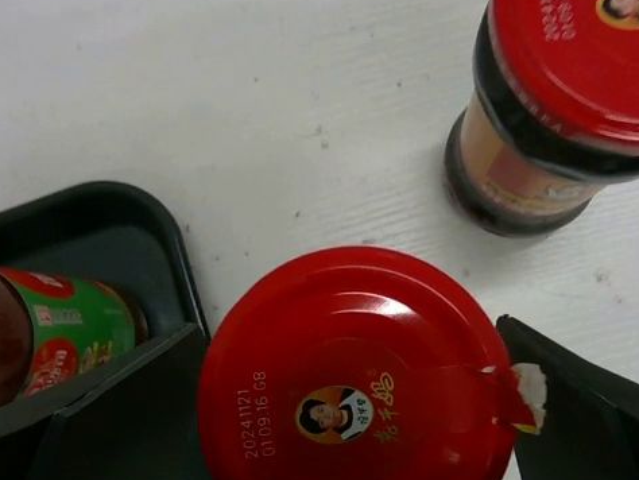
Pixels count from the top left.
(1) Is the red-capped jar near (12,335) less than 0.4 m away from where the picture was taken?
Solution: yes
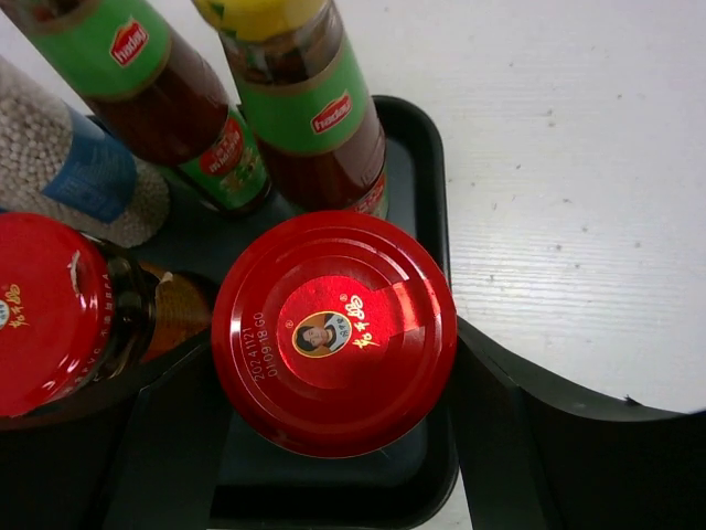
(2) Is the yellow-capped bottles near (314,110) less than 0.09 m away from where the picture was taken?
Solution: no
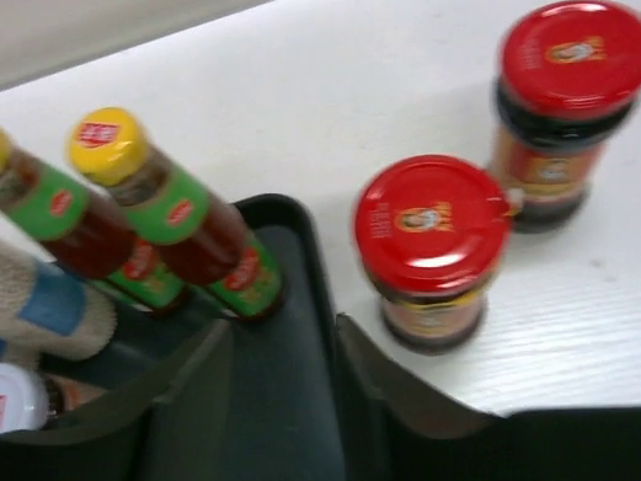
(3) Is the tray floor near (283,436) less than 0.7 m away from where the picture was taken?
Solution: yes
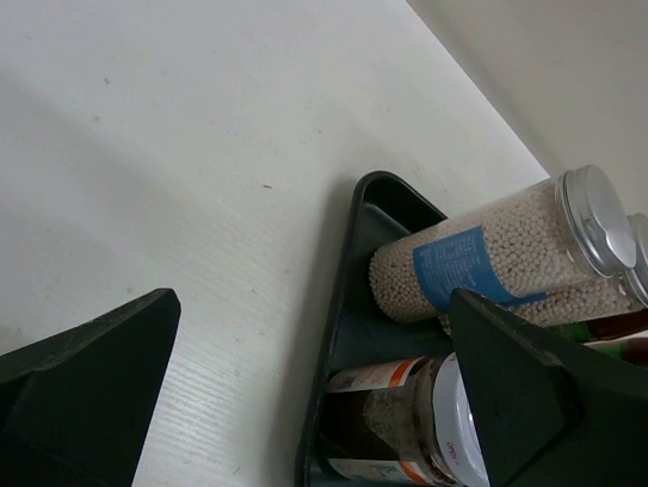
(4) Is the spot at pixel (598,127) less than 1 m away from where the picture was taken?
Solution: yes
